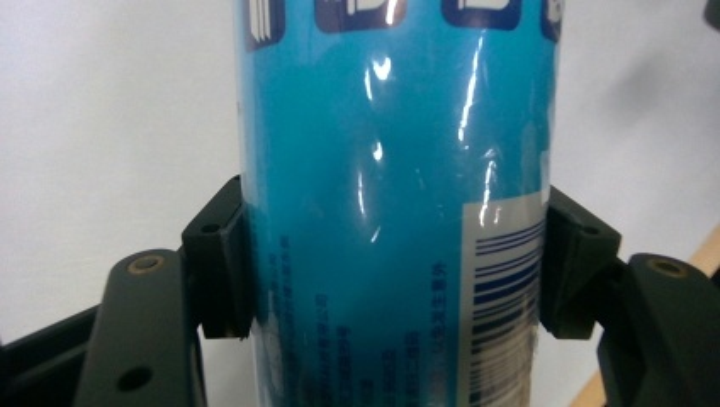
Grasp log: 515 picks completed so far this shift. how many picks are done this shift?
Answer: 515 picks
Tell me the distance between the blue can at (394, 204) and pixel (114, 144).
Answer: Around 123 mm.
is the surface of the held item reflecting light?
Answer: Yes, there are bright glints on it.
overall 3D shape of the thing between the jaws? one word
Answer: Cylinder
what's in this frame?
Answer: A shiny blue container with printed text and a barcode sits between two black gripper fingers, against a whitish background.
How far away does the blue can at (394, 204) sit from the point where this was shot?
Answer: The depth is 61 mm.
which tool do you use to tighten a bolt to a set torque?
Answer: A torque wrench
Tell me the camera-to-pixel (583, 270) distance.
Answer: Somewhere near 77 mm.
